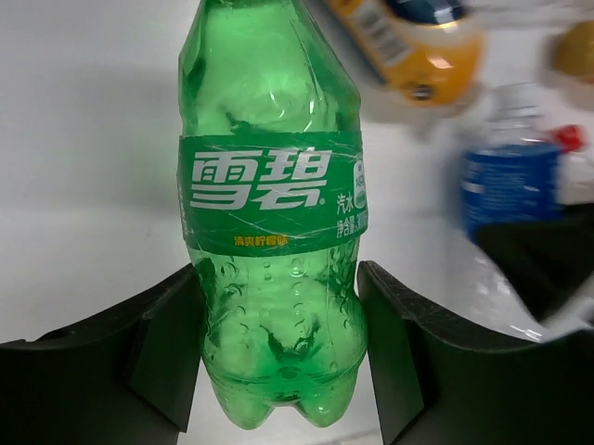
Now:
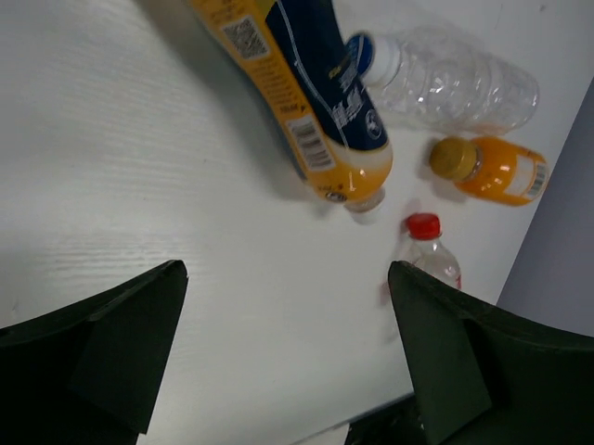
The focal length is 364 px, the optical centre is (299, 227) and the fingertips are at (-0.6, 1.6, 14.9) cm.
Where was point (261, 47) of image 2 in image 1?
out of view
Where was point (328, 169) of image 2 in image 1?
[403, 58]
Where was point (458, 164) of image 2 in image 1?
[586, 52]
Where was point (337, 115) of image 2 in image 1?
out of view
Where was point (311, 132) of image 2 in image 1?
[374, 18]
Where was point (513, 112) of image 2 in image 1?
out of view
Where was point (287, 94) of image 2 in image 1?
out of view
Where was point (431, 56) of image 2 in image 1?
out of view
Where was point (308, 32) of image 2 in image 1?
out of view
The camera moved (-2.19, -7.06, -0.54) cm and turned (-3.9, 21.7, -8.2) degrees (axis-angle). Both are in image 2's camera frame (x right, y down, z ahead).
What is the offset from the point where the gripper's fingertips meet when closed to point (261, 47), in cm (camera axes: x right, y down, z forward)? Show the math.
In image 1: out of view, so can't triangulate
Depth by eye ≈ 15.7 cm
Right of the camera = (x - centre x) * depth / focal length = (261 - 299) * 15.7 / 364 = -1.6 cm
Down from the camera = (y - centre y) * depth / focal length = (47 - 227) * 15.7 / 364 = -7.8 cm
From the fingertips = (right, down, depth) - fingertips = (-1.6, -7.8, 15.7) - (-0.6, 1.6, 14.9) = (-1.0, -9.4, 0.8) cm
Is that point where the fingertips would close? no
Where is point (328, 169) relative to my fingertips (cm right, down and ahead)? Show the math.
In image 1: (403, 58)
Lens distortion: small
Without the rotation = (403, 58) rotated by (3.9, -21.7, 8.2) degrees = (288, 42)
Parallax in y = 42 - 169 = -127 px
Pixels from centre = 42 - 227 = -185 px
Depth = (focal length * move down - pixels from centre * move ahead) / parallax = (364 * (-7.06) - (-185) * (-0.54)) / (-127) = (-2569.84 - 99.9) / (-127) = -2669.74 / (-127) = 21.0 cm
Right of the camera = (x - centre x) * depth / focal length = (328 - 299) * 21.0 / 364 = 1.7 cm
Down from the camera = (y - centre y) * depth / focal length = (169 - 227) * 21.0 / 364 = -3.3 cm
From the fingertips = (right, down, depth) - fingertips = (1.7, -3.3, 21.0) - (-0.6, 1.6, 14.9) = (2.3, -4.9, 6.1) cm
Is that point where the fingertips would close? no
